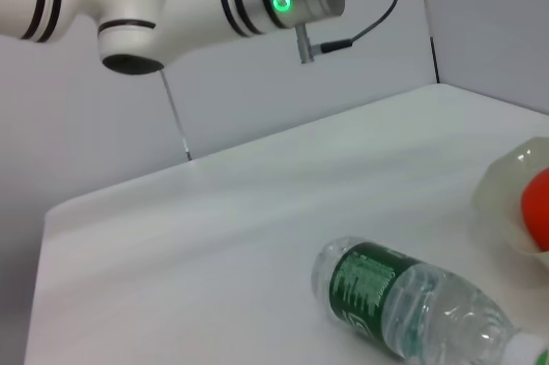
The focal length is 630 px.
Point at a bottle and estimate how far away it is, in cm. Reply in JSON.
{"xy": [415, 308], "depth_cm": 38.4}
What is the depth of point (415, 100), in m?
0.947
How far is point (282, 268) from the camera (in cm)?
56.4
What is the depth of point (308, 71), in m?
0.933
